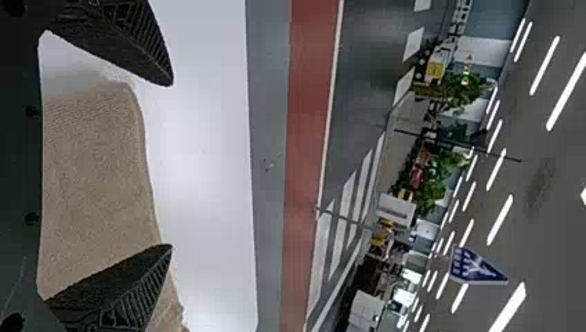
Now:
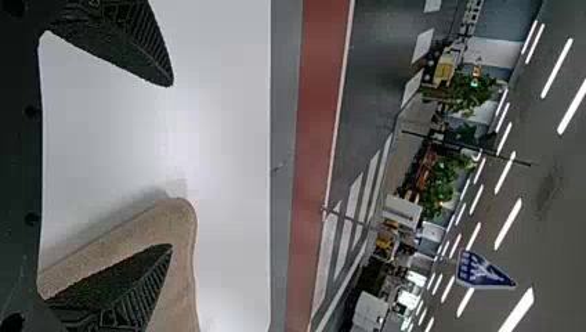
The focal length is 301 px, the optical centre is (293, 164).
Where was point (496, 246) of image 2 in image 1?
[489, 242]
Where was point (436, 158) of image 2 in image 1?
[429, 157]
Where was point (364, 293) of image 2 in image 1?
[359, 292]
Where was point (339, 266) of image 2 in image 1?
[333, 266]
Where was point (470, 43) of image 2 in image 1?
[460, 42]
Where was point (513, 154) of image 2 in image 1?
[504, 151]
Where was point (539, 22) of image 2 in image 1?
[527, 21]
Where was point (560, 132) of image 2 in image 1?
[549, 128]
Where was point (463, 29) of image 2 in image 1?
[453, 28]
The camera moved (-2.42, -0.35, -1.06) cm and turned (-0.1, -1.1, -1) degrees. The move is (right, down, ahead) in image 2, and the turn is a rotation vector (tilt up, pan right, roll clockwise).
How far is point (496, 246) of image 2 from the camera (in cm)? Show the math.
In image 1: (489, 242)
Lens distortion: small
With the camera's turn undone = (489, 242) rotated by (0.1, 1.1, 1) degrees = (496, 246)
Shift in x = 496 - 496 = 0 px, too small to triangulate
Depth ~ 621.0 cm
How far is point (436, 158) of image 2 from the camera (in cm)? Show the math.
In image 1: (429, 157)
Lens distortion: small
With the camera's turn undone = (429, 157) rotated by (0.1, 1.1, 1) degrees = (436, 159)
Shift in y = 159 - 158 = 1 px, too small to triangulate
Depth ~ 1273.1 cm
